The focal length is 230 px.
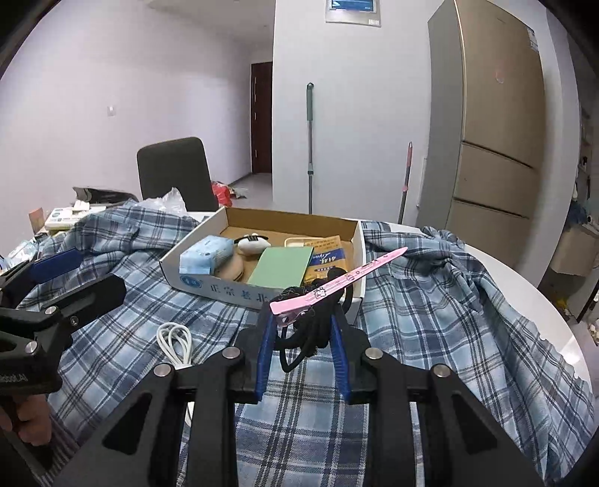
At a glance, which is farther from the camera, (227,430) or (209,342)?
(209,342)

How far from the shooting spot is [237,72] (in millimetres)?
2772

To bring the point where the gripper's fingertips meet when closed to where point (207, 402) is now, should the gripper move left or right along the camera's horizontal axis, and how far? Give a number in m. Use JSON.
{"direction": "left", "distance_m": 0.028}

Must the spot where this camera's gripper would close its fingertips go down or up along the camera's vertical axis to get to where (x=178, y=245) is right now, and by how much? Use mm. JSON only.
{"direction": "up", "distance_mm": 43}

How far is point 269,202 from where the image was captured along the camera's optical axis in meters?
2.827

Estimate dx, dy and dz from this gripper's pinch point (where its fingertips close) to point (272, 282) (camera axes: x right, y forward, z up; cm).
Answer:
(-3.1, 13.5, -0.1)

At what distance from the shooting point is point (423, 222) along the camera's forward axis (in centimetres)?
119.6

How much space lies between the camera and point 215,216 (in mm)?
372

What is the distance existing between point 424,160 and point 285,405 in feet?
4.700

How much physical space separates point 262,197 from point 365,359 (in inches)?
119.38

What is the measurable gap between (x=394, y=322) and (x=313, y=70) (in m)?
1.395

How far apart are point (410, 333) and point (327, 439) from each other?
14.2cm

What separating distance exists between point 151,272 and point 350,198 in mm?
1270

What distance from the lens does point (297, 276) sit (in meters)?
0.264

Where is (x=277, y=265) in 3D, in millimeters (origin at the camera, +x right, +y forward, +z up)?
(-26, 288, -19)

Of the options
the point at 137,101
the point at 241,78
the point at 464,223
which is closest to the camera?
the point at 464,223

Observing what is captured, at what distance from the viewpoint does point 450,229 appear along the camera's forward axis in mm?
865

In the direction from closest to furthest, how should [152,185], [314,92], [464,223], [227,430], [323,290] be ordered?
[227,430] → [323,290] → [464,223] → [152,185] → [314,92]

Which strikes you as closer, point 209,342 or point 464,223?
point 209,342

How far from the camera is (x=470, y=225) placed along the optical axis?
0.822 metres

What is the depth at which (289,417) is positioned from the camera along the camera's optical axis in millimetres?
144

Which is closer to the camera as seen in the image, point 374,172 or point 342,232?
point 342,232

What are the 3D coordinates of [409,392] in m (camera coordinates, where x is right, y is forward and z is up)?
(0.038, 0.062, -0.049)

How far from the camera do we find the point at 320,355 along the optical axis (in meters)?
0.198

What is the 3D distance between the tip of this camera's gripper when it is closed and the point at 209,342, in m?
0.130

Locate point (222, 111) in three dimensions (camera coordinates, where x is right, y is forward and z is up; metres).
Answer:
(-1.083, 2.744, 1.982)

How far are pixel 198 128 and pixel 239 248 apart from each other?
9.009ft
